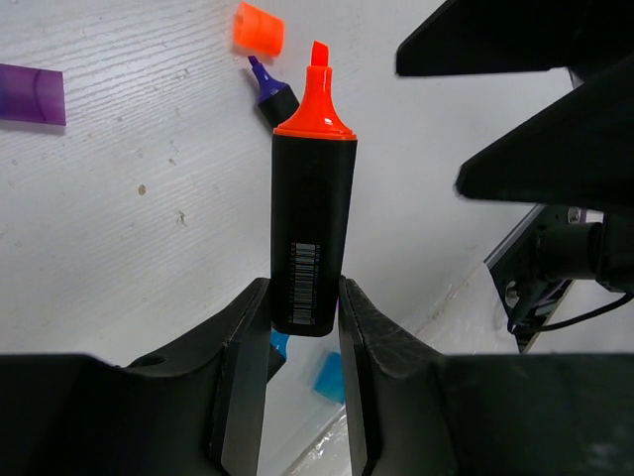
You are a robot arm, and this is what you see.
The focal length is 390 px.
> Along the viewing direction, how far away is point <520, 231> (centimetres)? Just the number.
43.5
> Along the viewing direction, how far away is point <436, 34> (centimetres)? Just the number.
15.4
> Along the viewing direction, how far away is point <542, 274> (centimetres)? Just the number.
43.4
